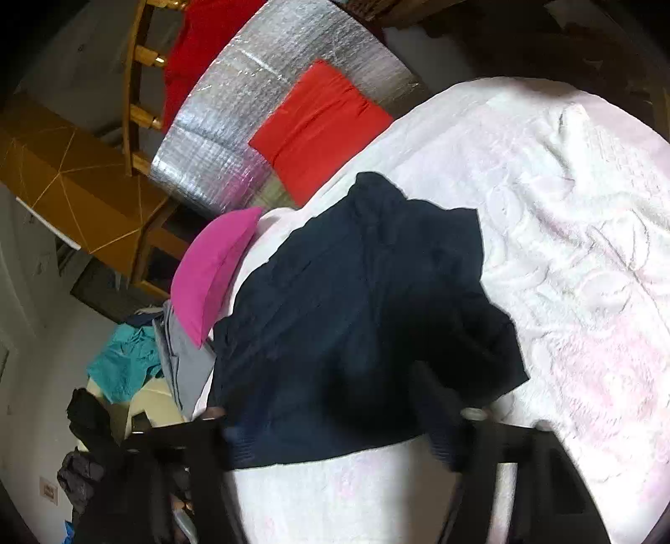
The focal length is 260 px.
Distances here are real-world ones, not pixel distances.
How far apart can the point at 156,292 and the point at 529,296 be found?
137.4 cm

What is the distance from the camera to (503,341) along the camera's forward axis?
5.60 inches

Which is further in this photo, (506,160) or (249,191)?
(249,191)

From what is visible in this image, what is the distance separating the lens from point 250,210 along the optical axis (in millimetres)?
603

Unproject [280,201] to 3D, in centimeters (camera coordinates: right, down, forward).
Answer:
(-25.5, -39.9, 105.2)

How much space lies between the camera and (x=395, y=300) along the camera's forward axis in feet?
0.726

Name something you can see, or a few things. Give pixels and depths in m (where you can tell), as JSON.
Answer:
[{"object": "teal garment", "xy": [126, 364], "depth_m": 0.748}, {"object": "blanket", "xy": [565, 251]}, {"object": "silver foil mat", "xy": [268, 109], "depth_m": 0.735}]

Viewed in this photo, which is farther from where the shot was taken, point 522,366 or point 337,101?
point 337,101

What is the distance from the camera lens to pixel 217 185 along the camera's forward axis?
0.935 metres

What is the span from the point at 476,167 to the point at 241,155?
90.6 centimetres

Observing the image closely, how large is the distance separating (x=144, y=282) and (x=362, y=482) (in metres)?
1.288

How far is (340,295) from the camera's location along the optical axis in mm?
276

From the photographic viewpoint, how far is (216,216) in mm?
1039

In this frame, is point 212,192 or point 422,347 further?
point 212,192

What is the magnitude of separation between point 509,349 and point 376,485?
150 millimetres

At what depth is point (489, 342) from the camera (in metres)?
0.149

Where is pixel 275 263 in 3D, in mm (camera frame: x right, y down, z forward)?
(-99, -48, 396)

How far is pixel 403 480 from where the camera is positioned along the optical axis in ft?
0.519
